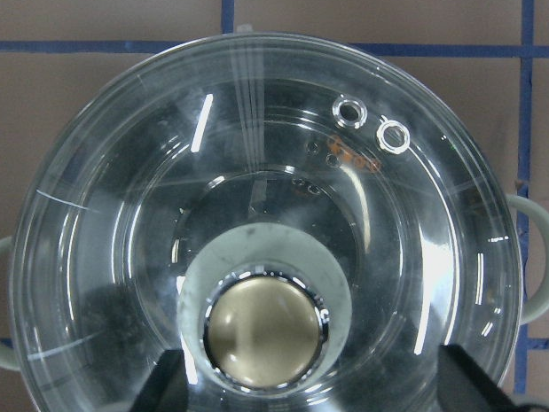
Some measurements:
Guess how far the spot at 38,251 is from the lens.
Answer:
Approx. 0.199 m
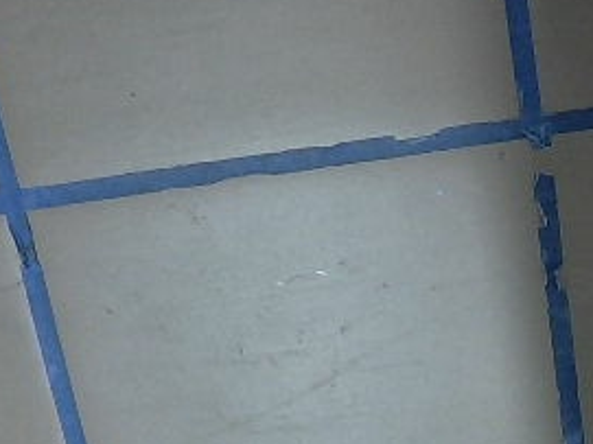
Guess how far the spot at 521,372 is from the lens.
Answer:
Approx. 0.470 m
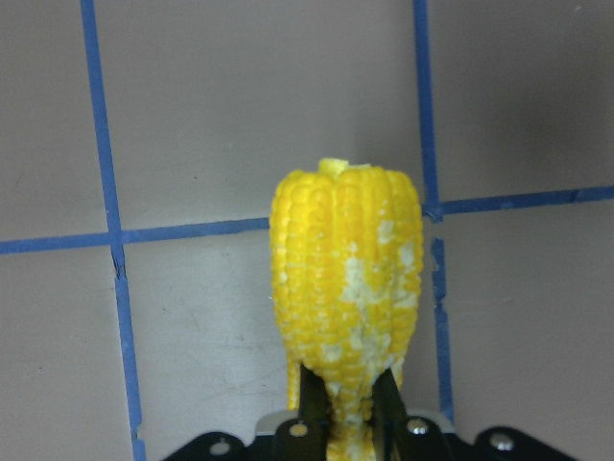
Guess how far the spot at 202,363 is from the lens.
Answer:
Approx. 0.341 m
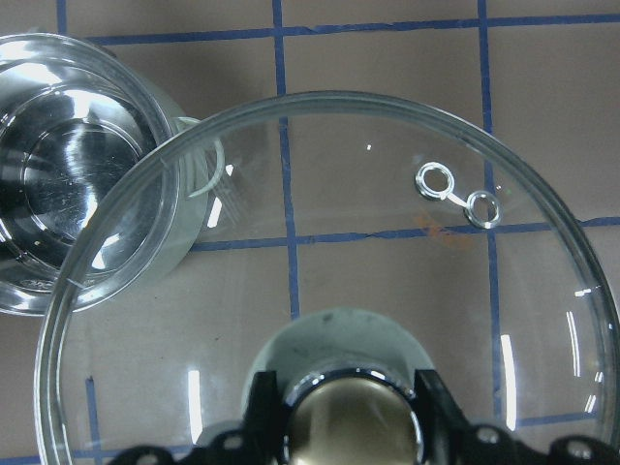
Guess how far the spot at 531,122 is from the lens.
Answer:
Approx. 0.525 m
